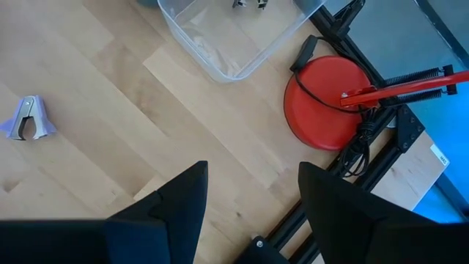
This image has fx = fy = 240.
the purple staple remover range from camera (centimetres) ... 28.8
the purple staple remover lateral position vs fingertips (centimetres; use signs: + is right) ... -25.8
